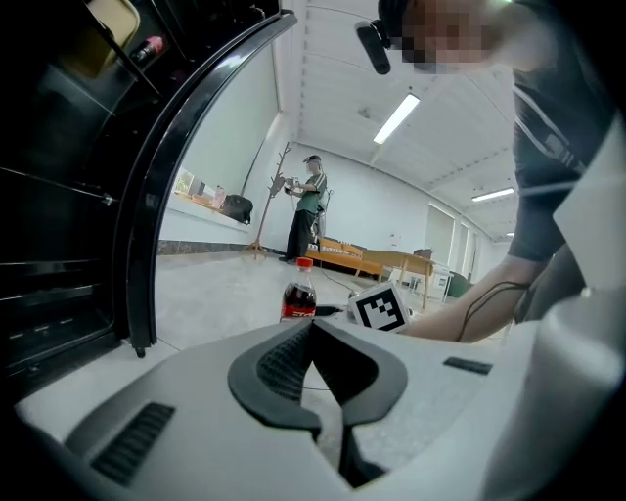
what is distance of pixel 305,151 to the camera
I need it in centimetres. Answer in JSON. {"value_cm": 329.1}
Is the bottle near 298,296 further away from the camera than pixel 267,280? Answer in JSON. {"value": false}
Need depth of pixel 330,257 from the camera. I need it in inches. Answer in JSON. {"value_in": 105.3}
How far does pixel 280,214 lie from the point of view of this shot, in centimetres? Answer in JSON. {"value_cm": 320.8}
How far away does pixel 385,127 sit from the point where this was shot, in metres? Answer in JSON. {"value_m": 1.923}
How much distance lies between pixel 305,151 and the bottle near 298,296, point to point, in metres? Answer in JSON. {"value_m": 3.933}
